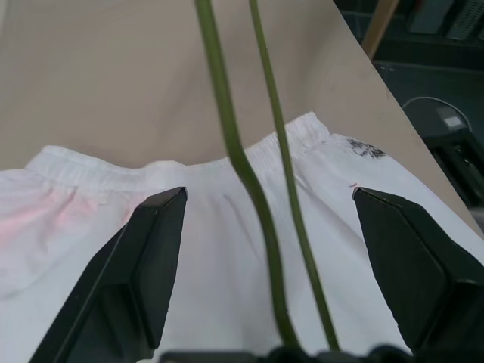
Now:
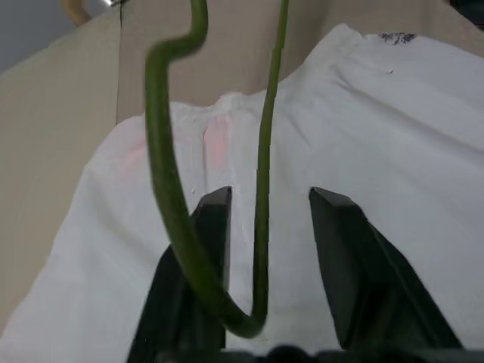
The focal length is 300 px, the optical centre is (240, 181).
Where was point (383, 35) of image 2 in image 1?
[352, 142]
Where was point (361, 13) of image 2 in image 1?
[323, 91]
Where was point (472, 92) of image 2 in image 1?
hidden
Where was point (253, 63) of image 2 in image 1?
[197, 115]
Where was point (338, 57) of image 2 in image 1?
[301, 150]
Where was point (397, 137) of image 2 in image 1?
[354, 267]
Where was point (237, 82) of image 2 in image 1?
[174, 136]
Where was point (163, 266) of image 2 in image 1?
on the gripper
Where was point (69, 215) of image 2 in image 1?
out of view
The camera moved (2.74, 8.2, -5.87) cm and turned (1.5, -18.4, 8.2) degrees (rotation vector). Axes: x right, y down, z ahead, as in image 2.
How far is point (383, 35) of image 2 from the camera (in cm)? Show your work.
Match in image 1: (352, 142)
Lens distortion: small
Without the rotation = (352, 142) rotated by (-1.5, 18.4, -8.2) degrees = (472, 117)
Disparity in x = 472 - 383 = 89 px
Pixels from centre = 472 - 240 = 232 px
Depth = (focal length · move right - pixels from centre · move ahead) / disparity = (300 · 2.74 - 232 · (-5.87)) / 89 = (822 - (-1361.84)) / 89 = 2183.84 / 89 = 24.5 cm
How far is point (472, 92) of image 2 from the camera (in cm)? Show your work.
Match in image 1: hidden, so can't triangulate
Depth ≈ 22.1 cm
